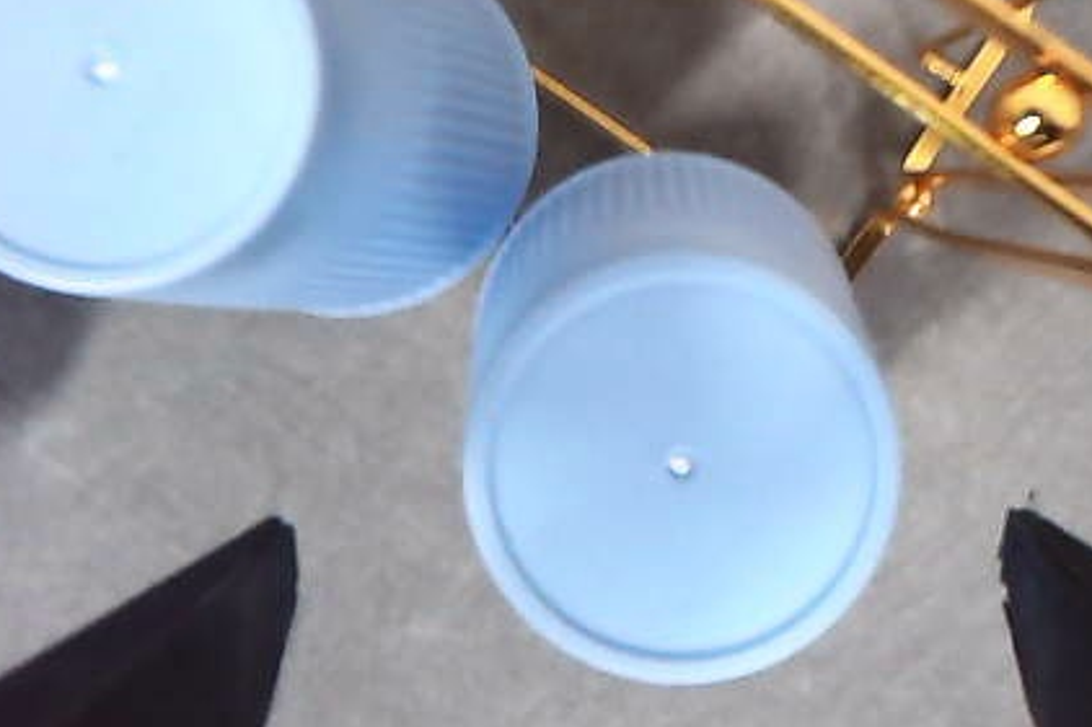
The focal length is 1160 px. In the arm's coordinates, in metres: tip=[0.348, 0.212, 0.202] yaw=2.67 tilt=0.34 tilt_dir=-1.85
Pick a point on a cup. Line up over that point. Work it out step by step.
Cup: at (684, 446)
Going straight down, the gripper lands at: (669, 496)
Offset right in the image: about 0.001 m
Offset up in the image: about 0.006 m
Image right, in the arm's axes = (cos(yaw), sin(yaw)) = (cos(2.67), sin(2.67)) = (-0.891, 0.454)
Image up, in the arm's axes = (-sin(yaw), cos(yaw)) = (-0.454, -0.891)
Move = offset right * image right + offset up * image up = 0.001 * (-0.891, 0.454) + 0.006 * (-0.454, -0.891) = (-0.004, -0.005) m
New position = tip + move = (0.348, 0.212) + (-0.004, -0.005) = (0.344, 0.207) m
Distance to move = sqrt((-0.004)^2 + (-0.005)^2) = 0.006 m
Lined up to begin with (within 0.02 m)? 0.006 < 0.02, so yes
